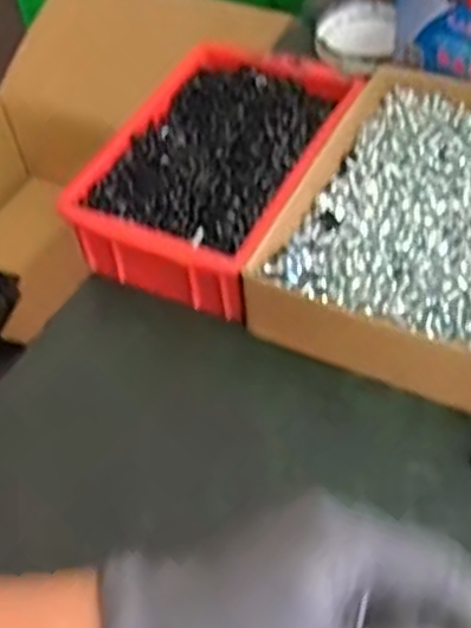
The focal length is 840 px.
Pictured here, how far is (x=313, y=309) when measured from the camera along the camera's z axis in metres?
0.481

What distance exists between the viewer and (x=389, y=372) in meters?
0.477

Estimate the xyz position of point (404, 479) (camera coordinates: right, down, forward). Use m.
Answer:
(0.091, 0.089, 0.445)

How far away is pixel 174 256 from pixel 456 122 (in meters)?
0.221

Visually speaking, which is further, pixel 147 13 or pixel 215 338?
pixel 147 13

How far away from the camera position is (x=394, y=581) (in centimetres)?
28.1

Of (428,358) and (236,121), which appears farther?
(236,121)

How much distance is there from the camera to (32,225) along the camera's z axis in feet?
3.150

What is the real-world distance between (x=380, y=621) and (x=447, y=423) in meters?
0.205

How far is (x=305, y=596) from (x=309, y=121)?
1.167 feet

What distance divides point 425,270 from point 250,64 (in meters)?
0.213

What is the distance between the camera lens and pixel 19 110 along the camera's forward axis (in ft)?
2.998

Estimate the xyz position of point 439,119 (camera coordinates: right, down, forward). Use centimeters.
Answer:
(13.8, -13.1, 57.5)

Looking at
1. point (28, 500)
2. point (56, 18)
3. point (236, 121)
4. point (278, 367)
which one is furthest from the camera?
point (56, 18)

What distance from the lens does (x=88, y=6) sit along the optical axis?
2.955 feet

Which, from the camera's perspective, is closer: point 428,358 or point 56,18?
point 428,358

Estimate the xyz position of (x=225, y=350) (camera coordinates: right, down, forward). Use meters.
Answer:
(-0.006, 0.022, 0.515)

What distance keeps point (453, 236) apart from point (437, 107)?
0.106 metres

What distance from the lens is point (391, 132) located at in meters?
0.572

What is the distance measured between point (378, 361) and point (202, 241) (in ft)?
0.411

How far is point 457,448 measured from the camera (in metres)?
0.453

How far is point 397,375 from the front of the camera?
1.556ft

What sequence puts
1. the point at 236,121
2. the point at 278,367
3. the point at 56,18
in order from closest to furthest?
the point at 278,367
the point at 236,121
the point at 56,18
